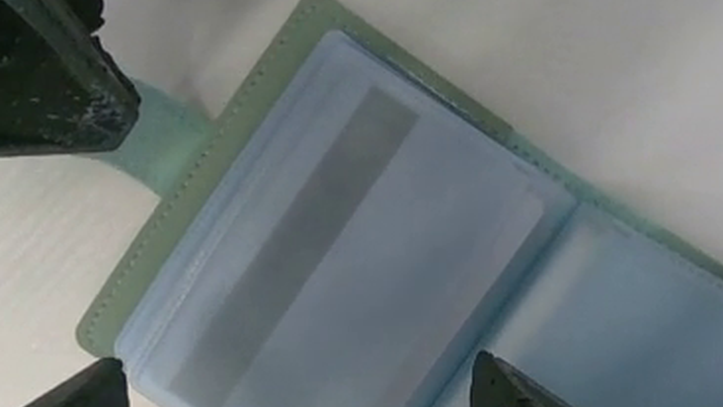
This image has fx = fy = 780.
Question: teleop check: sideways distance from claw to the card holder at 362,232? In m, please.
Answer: right 0.014 meters

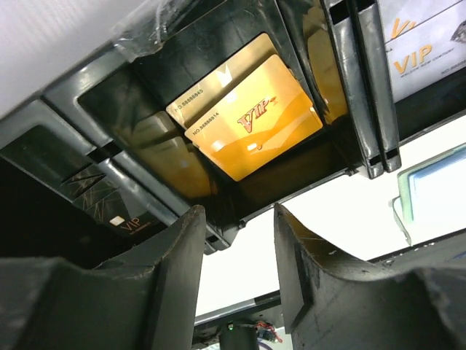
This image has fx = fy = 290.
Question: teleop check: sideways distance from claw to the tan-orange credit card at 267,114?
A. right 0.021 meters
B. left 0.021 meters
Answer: A

